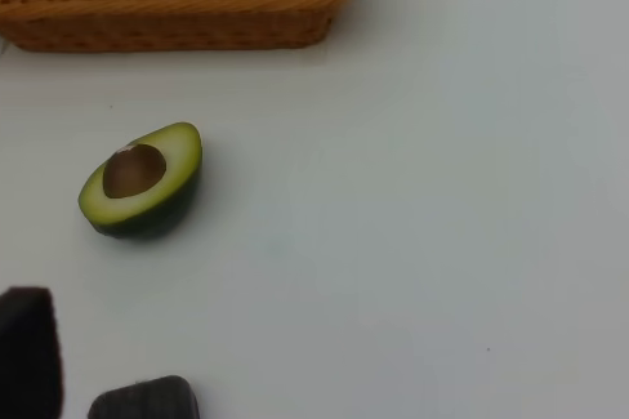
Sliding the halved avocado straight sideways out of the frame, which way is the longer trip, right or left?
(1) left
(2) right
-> (2)
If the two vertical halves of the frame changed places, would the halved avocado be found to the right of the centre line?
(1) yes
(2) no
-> (1)
